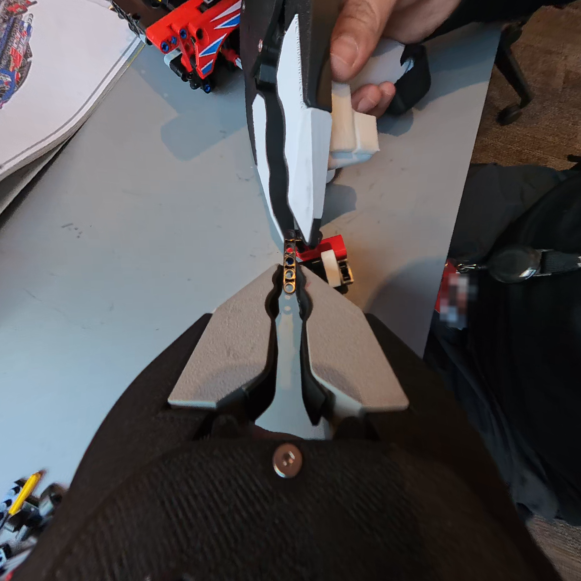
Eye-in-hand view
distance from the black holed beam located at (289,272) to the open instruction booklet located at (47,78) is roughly 28.2 cm
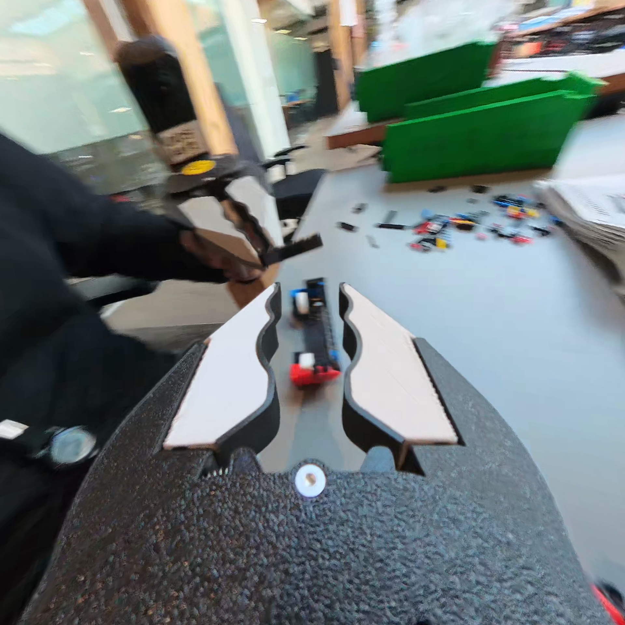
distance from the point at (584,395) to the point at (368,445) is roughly 18.9 cm
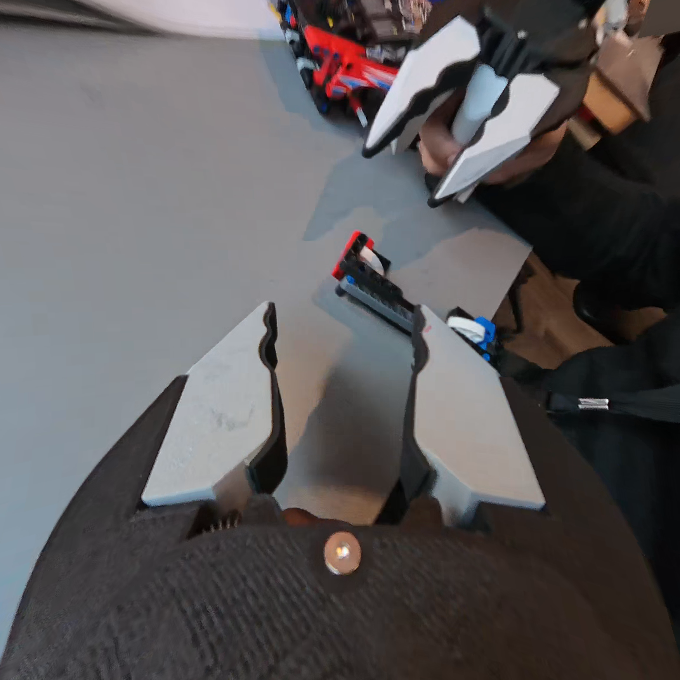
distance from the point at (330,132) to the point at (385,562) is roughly 29.6 cm
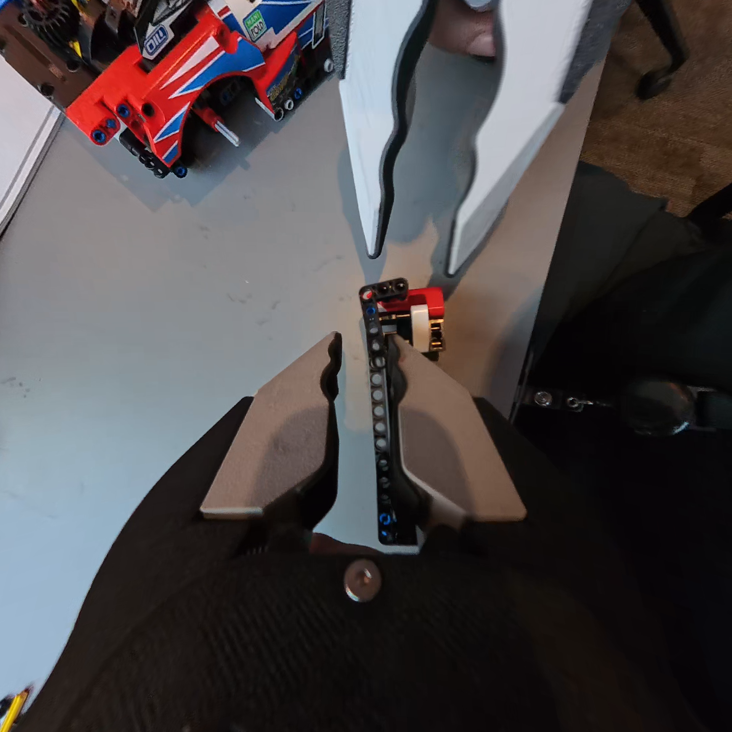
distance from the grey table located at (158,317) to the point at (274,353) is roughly 7.2 cm
